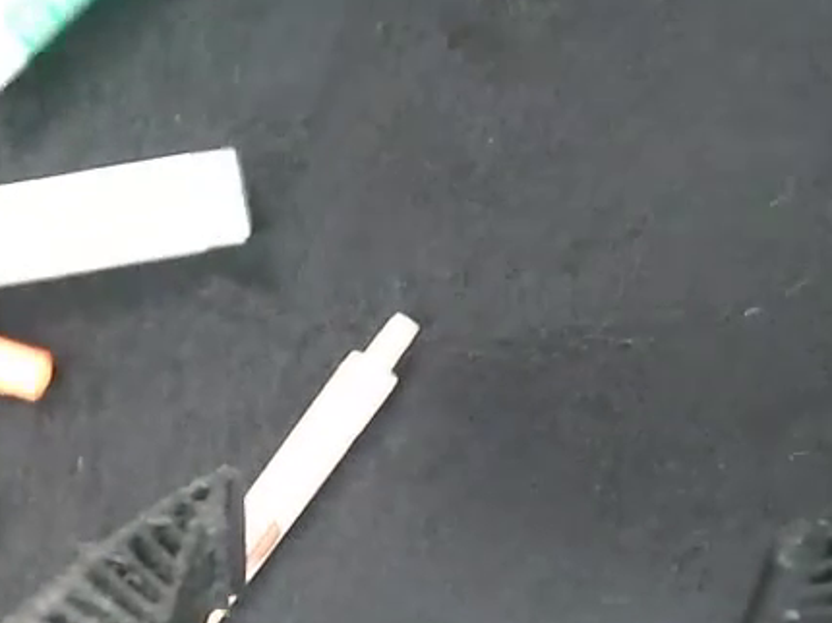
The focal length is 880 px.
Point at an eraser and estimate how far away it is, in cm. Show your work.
Position in the image: (182, 204)
Edge pixels: (73, 172), (90, 271)
Span in the image = sqrt((90 - 73)^2 + (271 - 172)^2) = 100 px
Real span: about 1.9 cm
Depth = focal length * real span / span in the image = 880 * 1.9 / 100 = 16.7 cm
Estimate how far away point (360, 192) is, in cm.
16.9
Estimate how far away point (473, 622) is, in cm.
17.8
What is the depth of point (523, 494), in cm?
17.5
